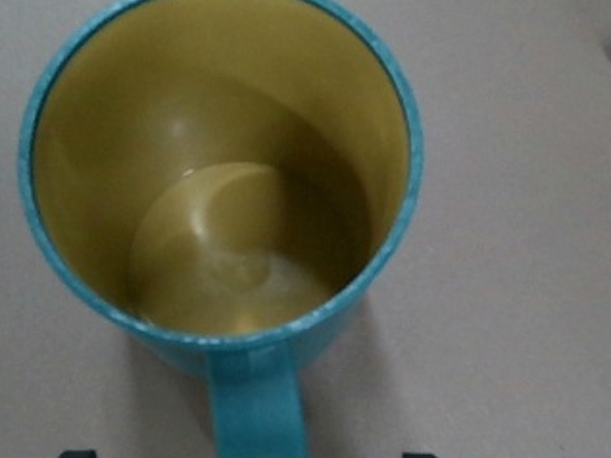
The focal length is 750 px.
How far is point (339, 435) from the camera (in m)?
0.227
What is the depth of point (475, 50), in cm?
27.3
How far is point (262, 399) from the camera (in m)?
0.146
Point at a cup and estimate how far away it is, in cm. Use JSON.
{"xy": [221, 135], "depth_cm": 23.0}
